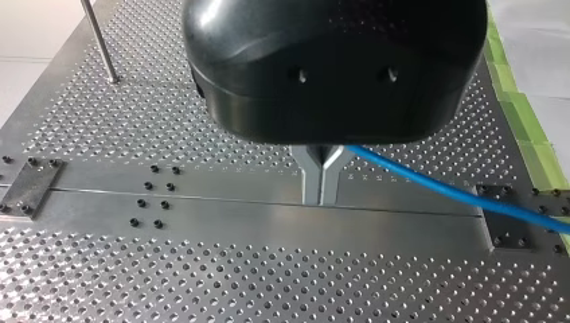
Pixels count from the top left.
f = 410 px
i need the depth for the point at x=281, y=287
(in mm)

468mm.

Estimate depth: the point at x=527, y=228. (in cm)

52.6cm.

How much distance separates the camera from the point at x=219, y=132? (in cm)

62.9cm.

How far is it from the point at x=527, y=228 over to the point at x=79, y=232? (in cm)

56.5cm.

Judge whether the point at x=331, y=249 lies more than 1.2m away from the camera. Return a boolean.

False

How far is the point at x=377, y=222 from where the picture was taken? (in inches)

20.8in.

